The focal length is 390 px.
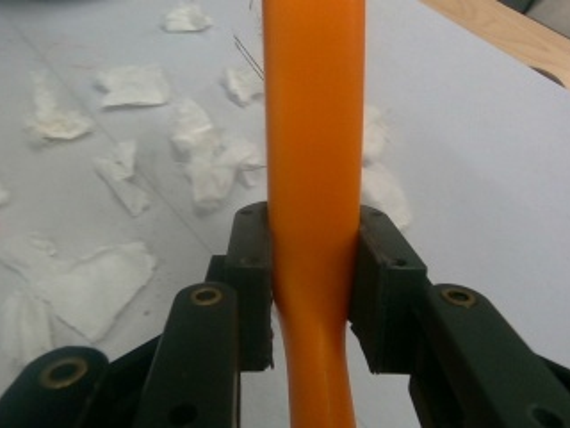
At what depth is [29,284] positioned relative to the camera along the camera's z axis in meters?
0.21

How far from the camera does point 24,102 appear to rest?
272 mm

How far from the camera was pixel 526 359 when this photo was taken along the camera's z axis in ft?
0.19

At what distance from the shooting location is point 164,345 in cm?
5.8

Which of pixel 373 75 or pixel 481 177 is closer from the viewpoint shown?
pixel 481 177

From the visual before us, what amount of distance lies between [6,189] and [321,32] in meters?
0.24

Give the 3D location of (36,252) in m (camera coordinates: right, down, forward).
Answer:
(-0.142, 0.022, 0.215)

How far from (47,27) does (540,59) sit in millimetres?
435

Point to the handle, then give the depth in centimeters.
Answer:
(312, 134), 8.3 centimeters

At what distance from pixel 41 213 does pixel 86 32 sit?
17.2cm

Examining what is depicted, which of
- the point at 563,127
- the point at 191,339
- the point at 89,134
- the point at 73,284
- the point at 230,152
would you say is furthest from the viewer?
the point at 563,127

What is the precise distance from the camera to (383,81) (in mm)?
303

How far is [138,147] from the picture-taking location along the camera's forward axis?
10.10 inches

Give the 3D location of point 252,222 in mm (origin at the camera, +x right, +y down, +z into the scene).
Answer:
(-8, 2, 96)

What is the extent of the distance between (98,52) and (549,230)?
348mm

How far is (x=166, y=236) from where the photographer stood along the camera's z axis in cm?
22.6

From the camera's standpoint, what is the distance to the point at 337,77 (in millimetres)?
81
